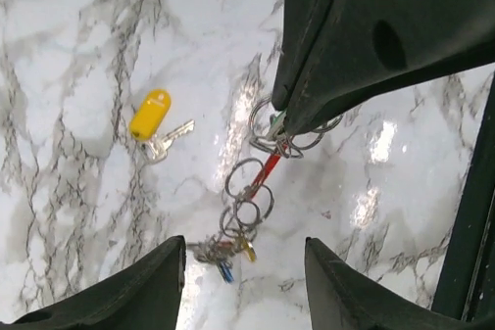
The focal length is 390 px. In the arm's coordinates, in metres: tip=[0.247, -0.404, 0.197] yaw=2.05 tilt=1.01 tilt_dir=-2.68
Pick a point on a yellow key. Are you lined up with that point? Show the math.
Yellow key: pixel (151, 114)
Going straight down, the gripper lands at: (248, 251)
Error right in the picture ~ -0.084 m
Error up in the picture ~ 0.117 m
Picture right, in the arm's axes = (cos(yaw), sin(yaw)) = (cos(2.05), sin(2.05)) = (-0.461, 0.887)
Picture up, in the arm's axes = (-sin(yaw), cos(yaw)) = (-0.887, -0.461)
Move = error right * picture right + error up * picture up = -0.084 * (-0.461, 0.887) + 0.117 * (-0.887, -0.461) = (-0.065, -0.128) m
New position = tip + move = (0.247, -0.404) + (-0.065, -0.128) = (0.182, -0.532) m
Length of the move = sqrt((-0.065)**2 + (-0.128)**2) = 0.144 m
Lined up (within 0.02 m)? 0.144 >= 0.02, so no
